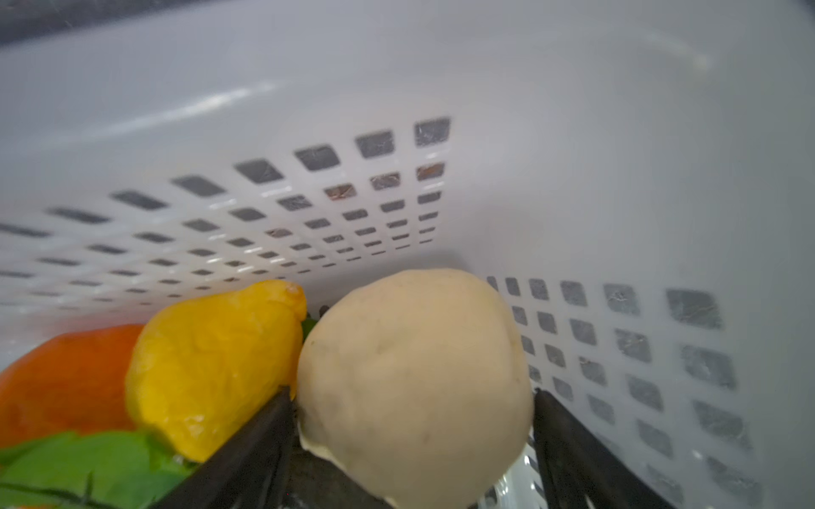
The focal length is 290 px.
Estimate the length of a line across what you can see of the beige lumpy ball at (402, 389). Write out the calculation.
Real size ≈ 6.8 cm
Endpoints: (298, 389), (530, 389)
Size in the image = 530 - 298 = 232 px
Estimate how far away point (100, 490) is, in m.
0.083
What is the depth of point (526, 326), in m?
0.105
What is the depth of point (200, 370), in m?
0.084
